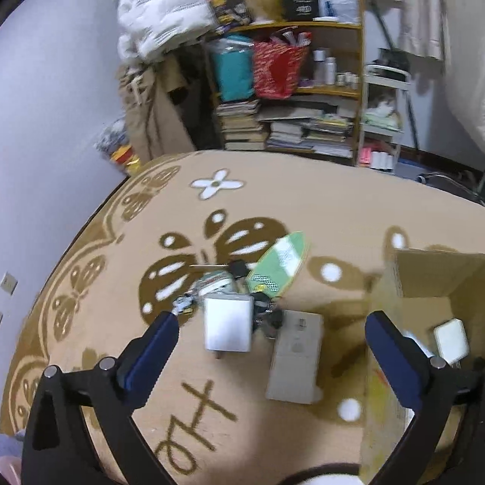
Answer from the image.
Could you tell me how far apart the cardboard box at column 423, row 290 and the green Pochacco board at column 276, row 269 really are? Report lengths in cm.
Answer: roughly 20.2 centimeters
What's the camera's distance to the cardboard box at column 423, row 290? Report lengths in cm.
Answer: roughly 25.3 centimeters
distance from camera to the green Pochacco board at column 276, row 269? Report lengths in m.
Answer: roughly 0.315 meters
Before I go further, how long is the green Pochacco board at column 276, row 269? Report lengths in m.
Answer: roughly 0.103 meters
